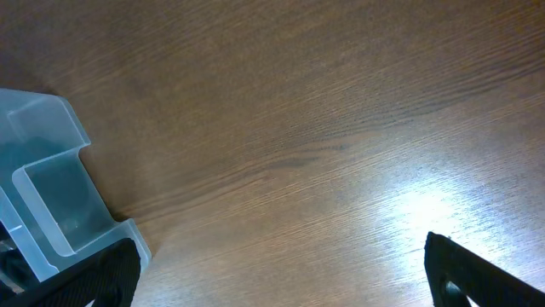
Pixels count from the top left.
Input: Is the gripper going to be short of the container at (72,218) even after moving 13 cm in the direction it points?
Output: Yes
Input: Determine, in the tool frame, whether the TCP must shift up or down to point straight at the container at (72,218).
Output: Down
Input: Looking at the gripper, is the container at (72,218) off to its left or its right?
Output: Left
